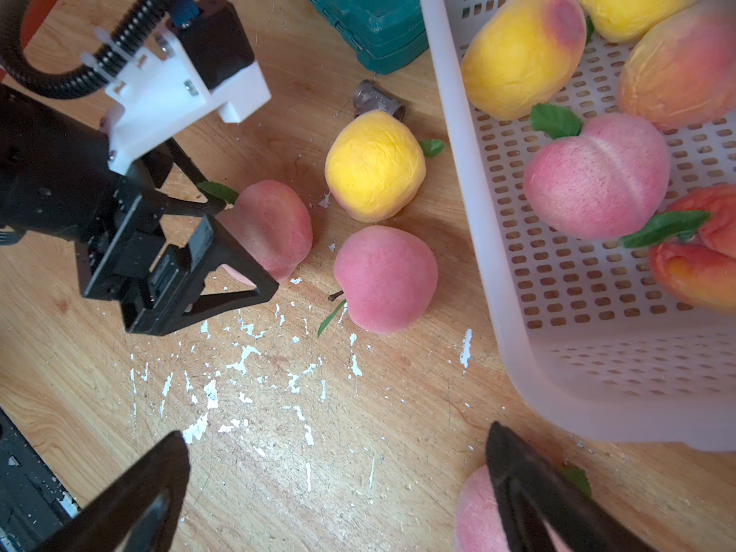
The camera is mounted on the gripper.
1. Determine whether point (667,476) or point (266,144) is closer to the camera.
Of point (667,476) and point (266,144), the shallower in depth is point (667,476).
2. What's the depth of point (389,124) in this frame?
Point (389,124) lies at roughly 22.2 centimetres from the camera.
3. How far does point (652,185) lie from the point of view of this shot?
The distance between the lens and point (652,185) is 19.7 centimetres.
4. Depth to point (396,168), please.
Seen from the camera, point (396,168) lies at a depth of 21.8 centimetres.
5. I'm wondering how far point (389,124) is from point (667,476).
The distance of point (667,476) from point (389,124) is about 28.6 centimetres.
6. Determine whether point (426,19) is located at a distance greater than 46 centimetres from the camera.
no
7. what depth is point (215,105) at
Seen from the camera, point (215,105) lies at a depth of 15.5 centimetres.
